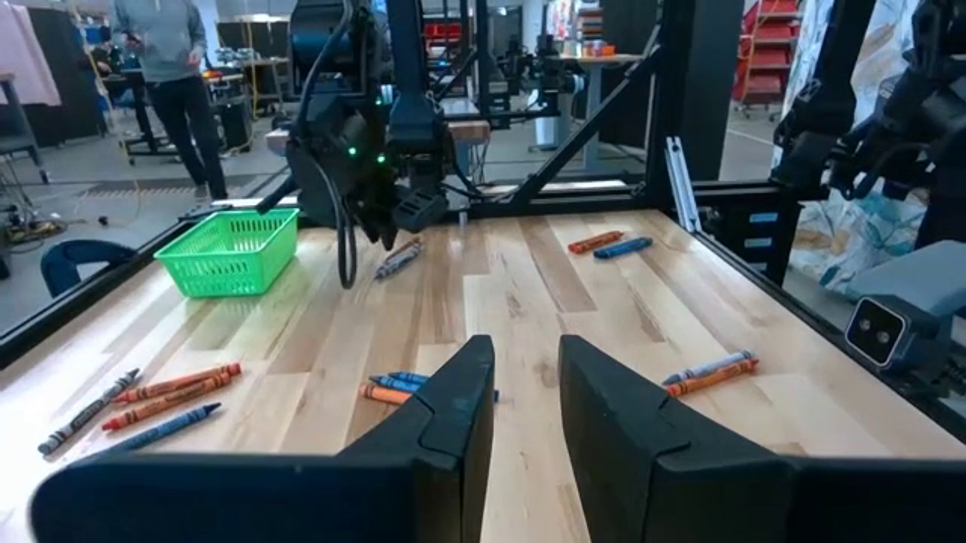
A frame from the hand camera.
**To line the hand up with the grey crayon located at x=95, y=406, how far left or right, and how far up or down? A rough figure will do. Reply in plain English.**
Getting the TCP in line with the grey crayon located at x=95, y=406 takes 31 cm to the left and 16 cm down.

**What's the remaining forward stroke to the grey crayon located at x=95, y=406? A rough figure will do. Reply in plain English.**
Along where the gripper points, the separation between its tips and the grey crayon located at x=95, y=406 is 21 cm.

